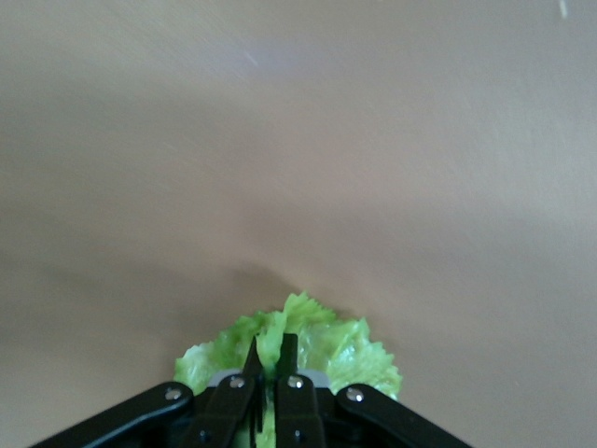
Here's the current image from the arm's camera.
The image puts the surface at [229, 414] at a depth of 98 millimetres.
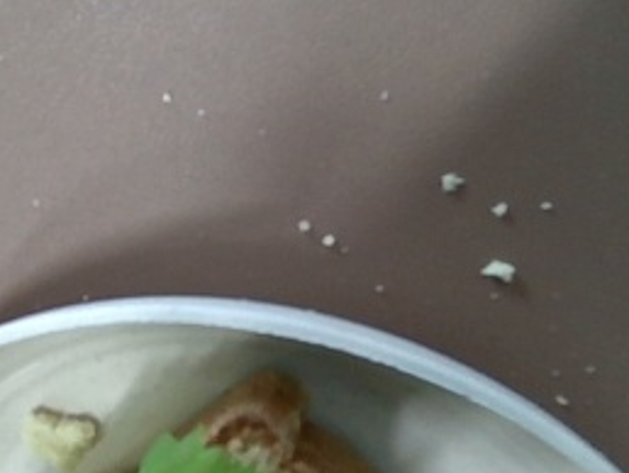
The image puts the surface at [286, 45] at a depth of 162 millimetres.
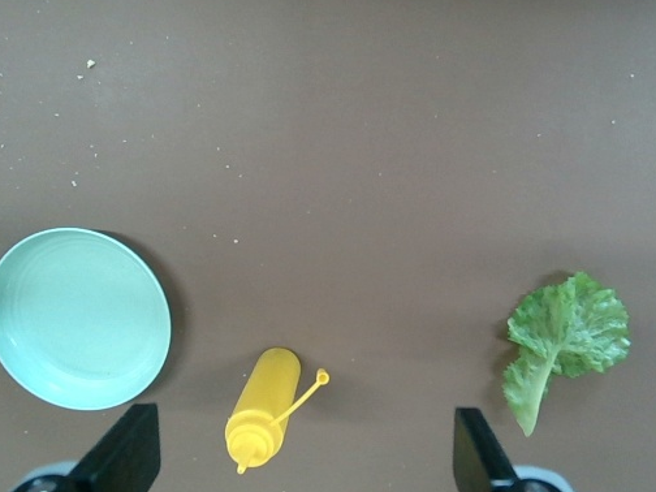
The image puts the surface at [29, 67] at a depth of 511 millimetres.
